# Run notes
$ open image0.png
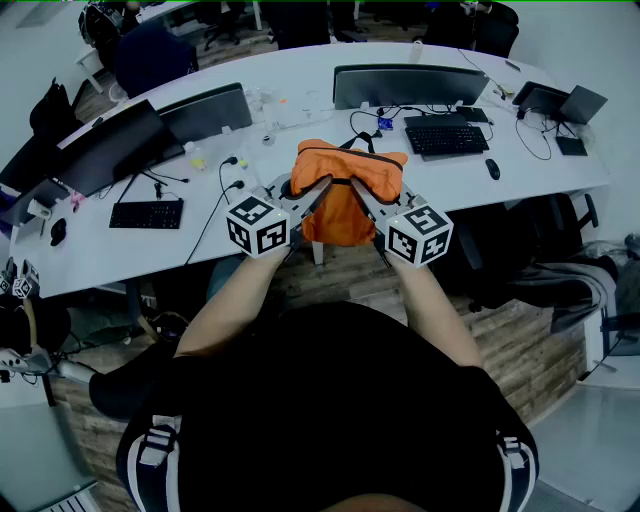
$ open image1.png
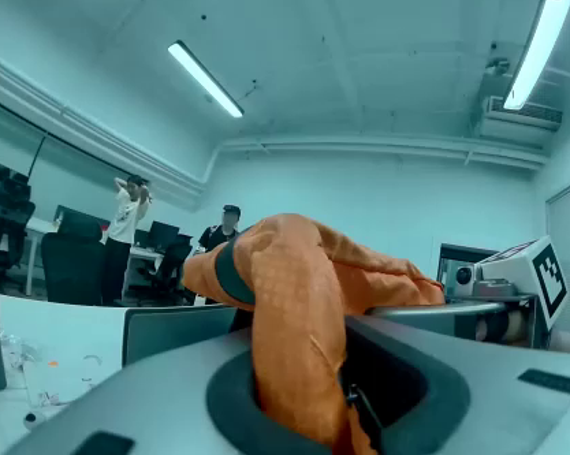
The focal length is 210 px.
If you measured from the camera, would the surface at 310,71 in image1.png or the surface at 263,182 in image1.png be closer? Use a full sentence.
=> Of the surface at 310,71 in image1.png and the surface at 263,182 in image1.png, the shallower in depth is the surface at 310,71 in image1.png.
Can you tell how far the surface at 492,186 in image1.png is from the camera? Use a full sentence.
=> Judging by eye, the surface at 492,186 in image1.png is 1.67 metres from the camera.
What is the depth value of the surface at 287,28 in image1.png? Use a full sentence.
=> Relative to the camera, the surface at 287,28 in image1.png sits at a depth of 1.65 metres.
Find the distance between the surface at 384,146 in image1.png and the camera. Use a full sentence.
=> The camera is separated from the surface at 384,146 in image1.png by 2.21 metres.
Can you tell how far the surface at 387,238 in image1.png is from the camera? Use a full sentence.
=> Looking through the camera, the surface at 387,238 in image1.png is about 2.20 metres away.
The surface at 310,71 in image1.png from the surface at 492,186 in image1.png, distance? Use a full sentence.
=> The straight-line distance between the surface at 310,71 in image1.png and the surface at 492,186 in image1.png is 2.66 metres.
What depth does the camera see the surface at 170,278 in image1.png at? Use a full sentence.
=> Looking through the camera, the surface at 170,278 in image1.png is about 2.94 metres away.
